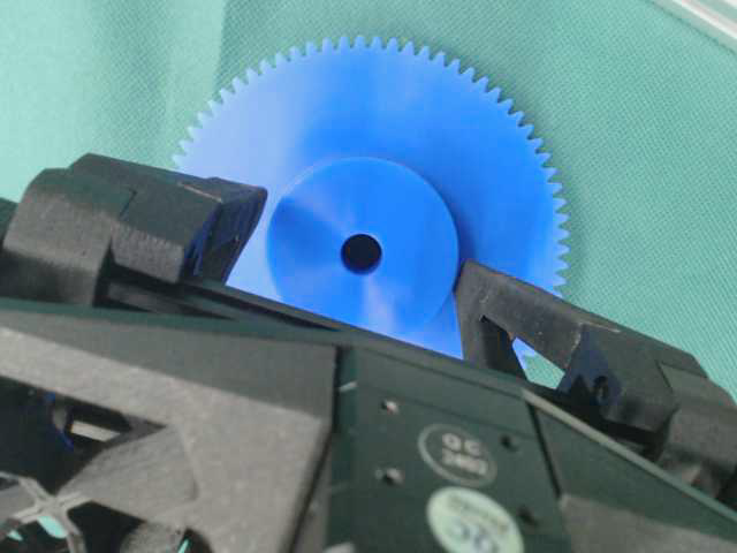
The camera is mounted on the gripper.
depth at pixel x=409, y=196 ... 18.2 cm
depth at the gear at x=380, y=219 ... 18.4 cm
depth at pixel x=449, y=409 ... 9.7 cm
